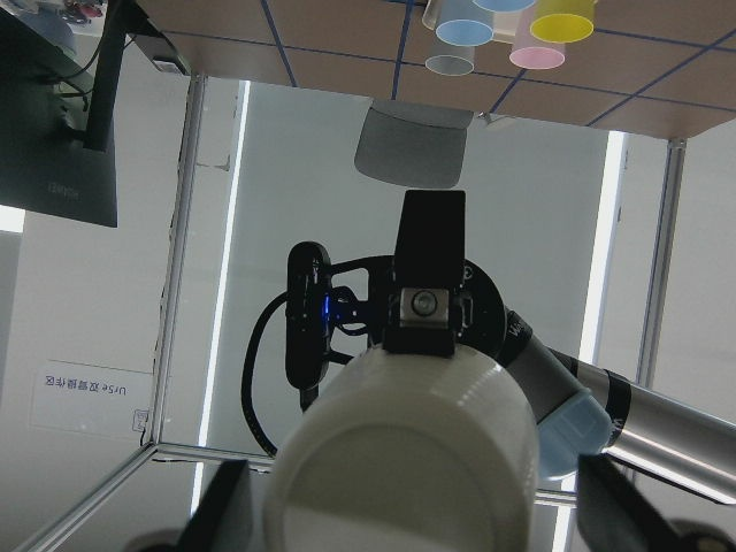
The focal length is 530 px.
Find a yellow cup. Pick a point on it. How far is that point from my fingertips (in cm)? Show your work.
Where the fingertips would meet: at (409, 468), depth: about 16.0 cm
Yellow cup: at (564, 22), depth: about 66.4 cm
Forward = object depth - fingertip depth = 66.4 - 16.0 = 50.4 cm
Right of the fingertips: about 22.9 cm
Down from the fingertips: about -37.3 cm
Straight-line distance = sqrt(forward^2 + right^2 + down^2) = sqrt(50.4^2 + 22.9^2 + (-37.3)^2) = 66.8 cm
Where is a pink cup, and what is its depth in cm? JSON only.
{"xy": [530, 52], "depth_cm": 74.5}
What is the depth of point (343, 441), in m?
0.13
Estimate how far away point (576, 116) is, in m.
1.23
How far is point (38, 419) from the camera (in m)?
2.38
